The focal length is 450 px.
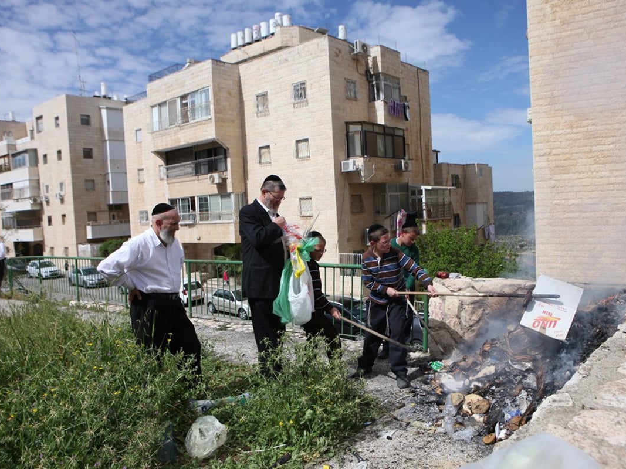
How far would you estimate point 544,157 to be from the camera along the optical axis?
10.6 m

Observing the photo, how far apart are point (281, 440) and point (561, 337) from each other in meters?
2.73

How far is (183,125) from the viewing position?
2561 cm

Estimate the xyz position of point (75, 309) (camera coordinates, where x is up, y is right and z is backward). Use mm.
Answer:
(-992, -3145, -6045)

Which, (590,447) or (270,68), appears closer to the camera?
(590,447)

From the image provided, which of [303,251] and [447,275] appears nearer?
[303,251]

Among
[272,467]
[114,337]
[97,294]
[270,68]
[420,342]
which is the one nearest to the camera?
[272,467]

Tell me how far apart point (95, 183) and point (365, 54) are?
25.8 m

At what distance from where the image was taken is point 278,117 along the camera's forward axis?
22.8m

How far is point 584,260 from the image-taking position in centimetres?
1043

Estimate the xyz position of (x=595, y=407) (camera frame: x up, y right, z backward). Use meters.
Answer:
(-1.12, 1.84, -2.91)

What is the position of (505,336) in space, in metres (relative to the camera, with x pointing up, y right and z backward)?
(-1.06, 1.99, -4.62)

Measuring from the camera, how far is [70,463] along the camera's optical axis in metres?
2.67

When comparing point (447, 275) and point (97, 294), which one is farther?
point (97, 294)

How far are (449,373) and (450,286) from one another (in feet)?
3.70

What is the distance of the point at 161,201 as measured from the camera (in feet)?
93.1

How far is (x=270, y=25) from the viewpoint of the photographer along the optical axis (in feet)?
87.8

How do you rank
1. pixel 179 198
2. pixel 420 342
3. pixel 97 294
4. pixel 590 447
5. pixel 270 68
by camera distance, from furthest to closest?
pixel 179 198 > pixel 270 68 > pixel 97 294 > pixel 420 342 > pixel 590 447

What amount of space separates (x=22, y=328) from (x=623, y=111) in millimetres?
11518

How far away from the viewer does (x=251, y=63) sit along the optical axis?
2399 cm

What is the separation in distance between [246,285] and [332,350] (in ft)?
3.37

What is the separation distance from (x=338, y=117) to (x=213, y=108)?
22.9 ft

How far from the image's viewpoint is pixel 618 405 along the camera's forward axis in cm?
291
